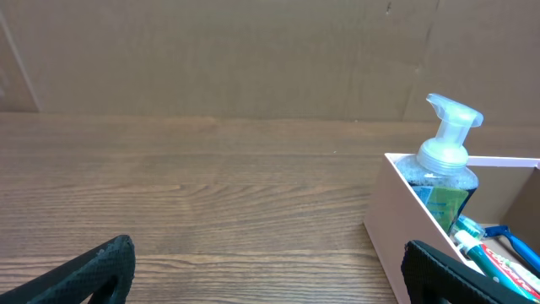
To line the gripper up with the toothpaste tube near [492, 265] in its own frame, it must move 16 cm down.
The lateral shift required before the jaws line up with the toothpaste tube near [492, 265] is 23 cm to the right.
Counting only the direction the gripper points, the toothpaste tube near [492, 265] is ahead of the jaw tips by 13 cm.
